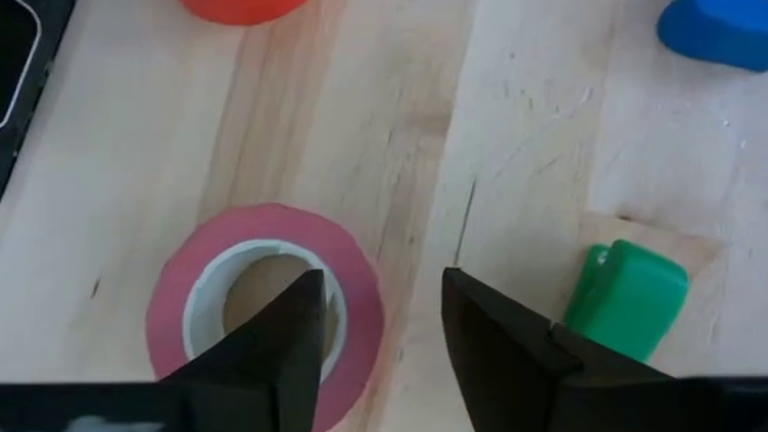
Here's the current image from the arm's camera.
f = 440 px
**Would moving the small blue block at (719, 22) rightward in the camera view bring it horizontally closer to the tape at (251, 234)?
[1] yes
[2] no**
2

**Would a gripper starting at the left edge of the image have more or less risk of hitting the tape at (251, 234) than one at the right edge?
[1] less
[2] more**
2

**Dragging the small blue block at (719, 22) to the left in the image: away from the centre or toward the centre?
[1] toward the centre
[2] away from the centre**
1

